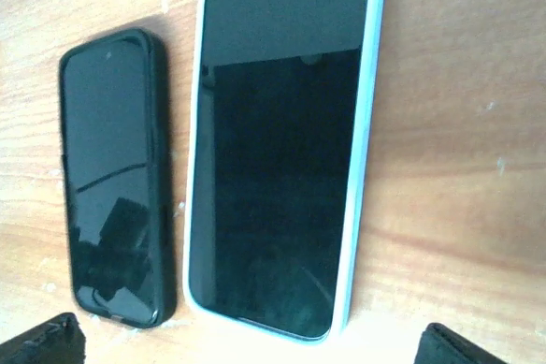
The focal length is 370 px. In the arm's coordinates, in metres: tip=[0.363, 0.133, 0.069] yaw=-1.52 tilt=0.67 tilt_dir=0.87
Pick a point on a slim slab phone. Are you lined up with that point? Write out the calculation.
Slim slab phone: at (287, 52)
Where the gripper would land, going straight down: (318, 289)
Gap right in the picture ≈ -0.011 m
Gap up in the picture ≈ 0.089 m
Picture right, in the arm's axes = (cos(yaw), sin(yaw)) = (cos(-1.52), sin(-1.52)) = (0.051, -0.999)
Picture up, in the arm's axes = (-sin(yaw), cos(yaw)) = (0.999, 0.051)
Move = gap right × picture right + gap up × picture up = -0.011 × (0.051, -0.999) + 0.089 × (0.999, 0.051) = (0.088, 0.016) m
New position = tip + move = (0.363, 0.133) + (0.088, 0.016) = (0.451, 0.149) m
Distance to move = √(0.088² + 0.016²) = 0.089 m
Lined up (within 0.02 m)? 0.089 ≥ 0.02, so no
